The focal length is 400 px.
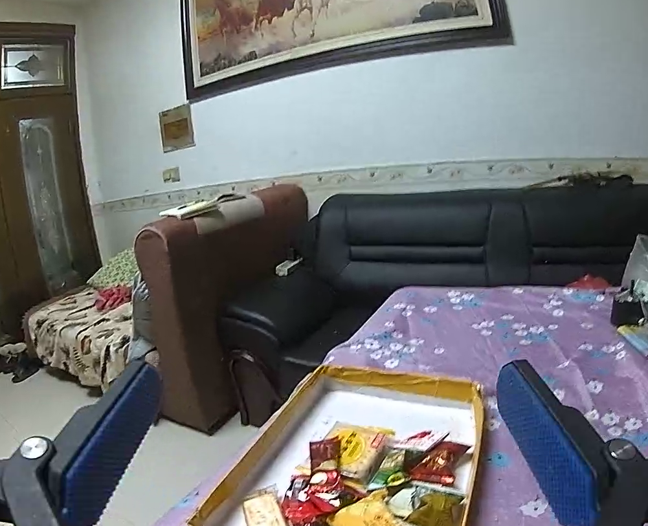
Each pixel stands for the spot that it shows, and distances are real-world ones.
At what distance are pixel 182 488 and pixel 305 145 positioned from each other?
5.589ft

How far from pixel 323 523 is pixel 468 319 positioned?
507 mm

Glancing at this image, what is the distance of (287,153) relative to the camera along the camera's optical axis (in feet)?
6.84

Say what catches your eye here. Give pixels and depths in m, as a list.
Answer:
- brown armchair [189, 290]: 1.385 m
- shallow yellow-rimmed tray [476, 407]: 0.432 m
- black sofa [461, 245]: 1.573 m

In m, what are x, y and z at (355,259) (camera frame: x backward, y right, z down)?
(-1.761, 0.140, -0.017)

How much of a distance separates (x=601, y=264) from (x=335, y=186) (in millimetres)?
1330

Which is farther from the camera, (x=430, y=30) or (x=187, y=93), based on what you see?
(x=187, y=93)

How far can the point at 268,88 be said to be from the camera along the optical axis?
200.7 cm

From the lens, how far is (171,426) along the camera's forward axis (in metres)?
1.59

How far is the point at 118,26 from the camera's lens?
92.54 inches

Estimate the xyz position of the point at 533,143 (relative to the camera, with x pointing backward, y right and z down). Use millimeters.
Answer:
(-1551, 939, -530)

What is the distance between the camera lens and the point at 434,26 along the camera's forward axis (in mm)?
1564

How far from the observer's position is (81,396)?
1.80 m

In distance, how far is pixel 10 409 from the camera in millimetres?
1637

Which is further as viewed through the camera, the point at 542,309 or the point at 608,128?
the point at 608,128

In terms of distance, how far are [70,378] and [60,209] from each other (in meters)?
1.39

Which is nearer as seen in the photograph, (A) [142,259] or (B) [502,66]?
(A) [142,259]

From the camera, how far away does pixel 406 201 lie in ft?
5.65
